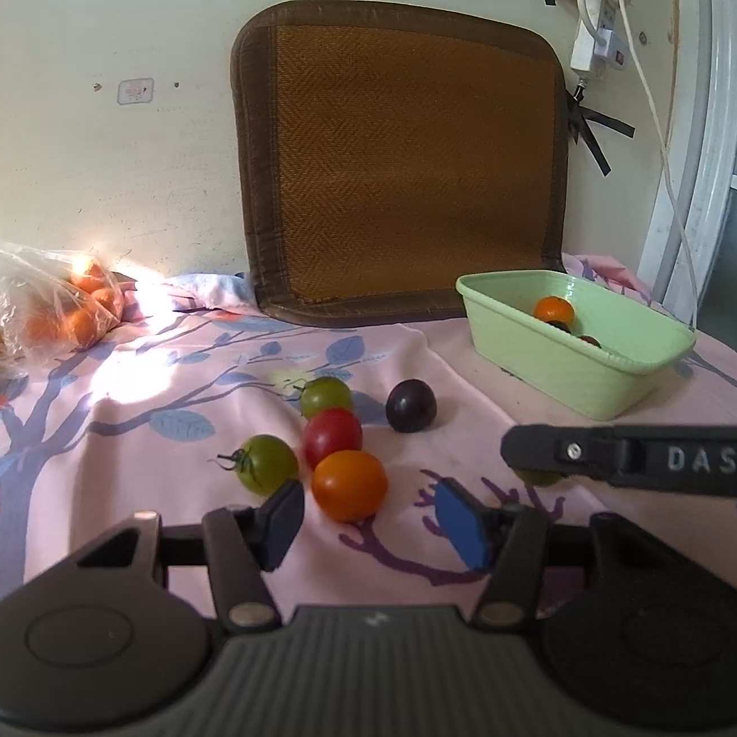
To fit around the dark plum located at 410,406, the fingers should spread 0.03 meters.
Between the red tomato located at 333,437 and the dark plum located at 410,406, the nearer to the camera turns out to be the red tomato.
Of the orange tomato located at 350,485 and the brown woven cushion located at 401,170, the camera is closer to the orange tomato.
